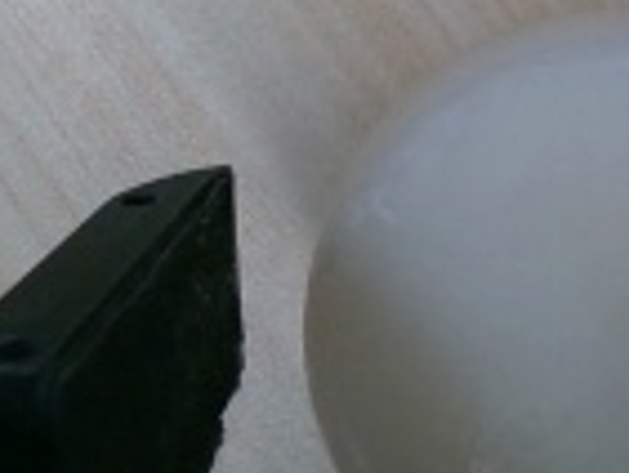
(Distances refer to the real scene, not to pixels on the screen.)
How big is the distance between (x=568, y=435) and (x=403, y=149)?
0.105 feet

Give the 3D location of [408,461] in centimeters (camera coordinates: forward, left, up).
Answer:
(9.8, -1.0, -2.2)

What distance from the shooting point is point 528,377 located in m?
0.093

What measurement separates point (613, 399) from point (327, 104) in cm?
5.6

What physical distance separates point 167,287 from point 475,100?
0.108 feet

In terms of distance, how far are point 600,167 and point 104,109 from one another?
0.071 meters

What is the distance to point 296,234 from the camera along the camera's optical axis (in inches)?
5.19

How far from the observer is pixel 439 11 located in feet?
0.404

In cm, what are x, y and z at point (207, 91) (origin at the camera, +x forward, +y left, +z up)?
(13.1, 1.3, 1.9)

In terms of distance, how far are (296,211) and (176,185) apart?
0.126 ft

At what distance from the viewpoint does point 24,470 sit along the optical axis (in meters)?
0.070

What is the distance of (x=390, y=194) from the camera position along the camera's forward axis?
95 mm

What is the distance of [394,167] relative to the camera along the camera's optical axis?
3.73 inches

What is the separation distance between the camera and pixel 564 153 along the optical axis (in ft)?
0.294

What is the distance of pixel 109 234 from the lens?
8.7 centimetres

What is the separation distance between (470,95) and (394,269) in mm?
18

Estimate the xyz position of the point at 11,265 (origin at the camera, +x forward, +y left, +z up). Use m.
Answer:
(0.140, 0.039, -0.003)

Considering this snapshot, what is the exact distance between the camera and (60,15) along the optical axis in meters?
0.133
